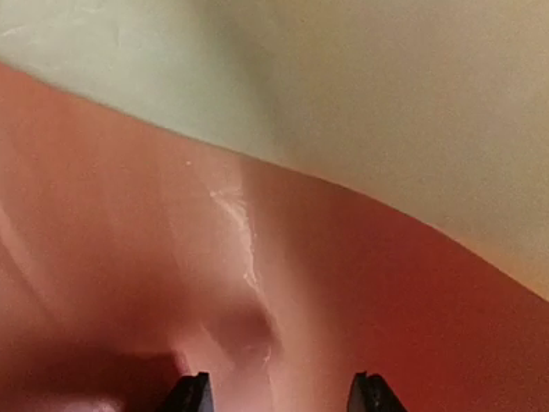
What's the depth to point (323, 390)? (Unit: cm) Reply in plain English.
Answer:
Looks like 12.0 centimetres.
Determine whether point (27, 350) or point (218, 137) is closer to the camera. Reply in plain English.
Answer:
Pretty sure it's point (27, 350).
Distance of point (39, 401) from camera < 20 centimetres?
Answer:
yep
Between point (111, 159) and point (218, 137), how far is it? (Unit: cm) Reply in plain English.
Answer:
Looks like 2.5 centimetres.
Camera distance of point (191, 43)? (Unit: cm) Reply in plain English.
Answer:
Depth: 9.7 centimetres.
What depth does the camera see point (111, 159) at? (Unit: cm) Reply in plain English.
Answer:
I'd say 9.1 centimetres.
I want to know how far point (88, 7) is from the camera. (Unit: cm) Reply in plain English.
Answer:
About 8.4 centimetres.
